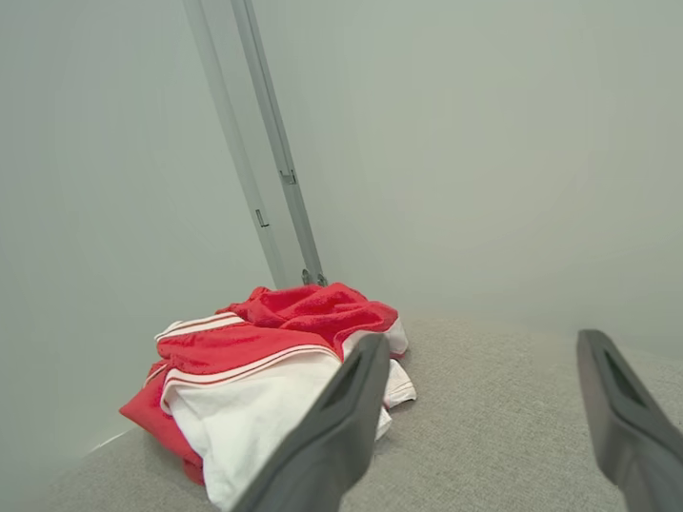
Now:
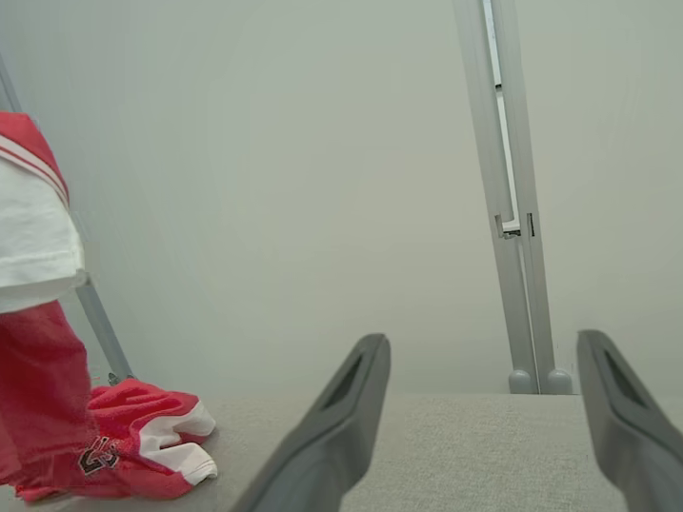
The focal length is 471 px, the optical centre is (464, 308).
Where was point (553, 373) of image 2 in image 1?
out of view
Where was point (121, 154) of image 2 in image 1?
[334, 58]
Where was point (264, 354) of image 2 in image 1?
[440, 275]
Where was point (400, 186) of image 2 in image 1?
[628, 106]
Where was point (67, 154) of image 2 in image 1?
[285, 56]
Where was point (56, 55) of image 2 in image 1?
out of view
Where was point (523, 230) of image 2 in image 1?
out of view
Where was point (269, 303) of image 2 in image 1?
[454, 224]
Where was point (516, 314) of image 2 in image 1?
out of view
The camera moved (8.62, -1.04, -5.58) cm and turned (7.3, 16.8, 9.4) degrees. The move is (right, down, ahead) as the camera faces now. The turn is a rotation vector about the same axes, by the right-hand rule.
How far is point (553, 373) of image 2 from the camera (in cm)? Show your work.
Same point in image 1: out of view, so can't triangulate
Depth ≈ 77.1 cm
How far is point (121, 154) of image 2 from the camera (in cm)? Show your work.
Same point in image 1: (334, 58)
Lens distortion: too large to triangulate
Depth ≈ 91.5 cm
